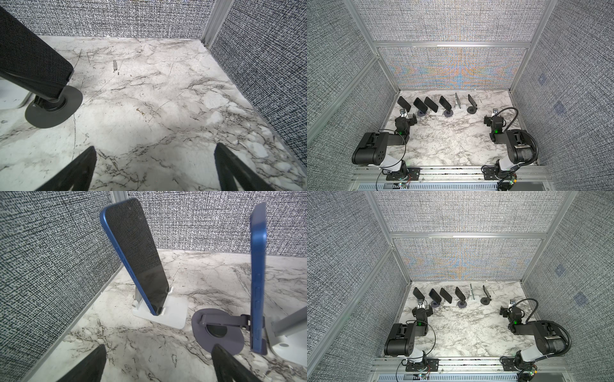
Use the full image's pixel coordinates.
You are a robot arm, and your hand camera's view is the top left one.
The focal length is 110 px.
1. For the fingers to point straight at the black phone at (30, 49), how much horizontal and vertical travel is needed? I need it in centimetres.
Left by 14.8 centimetres, then up by 7.1 centimetres
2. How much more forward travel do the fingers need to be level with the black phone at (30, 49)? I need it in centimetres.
8.3 centimetres
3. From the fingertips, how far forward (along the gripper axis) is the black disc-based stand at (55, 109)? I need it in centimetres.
9.1 centimetres
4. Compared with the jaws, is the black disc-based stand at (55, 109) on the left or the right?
Left
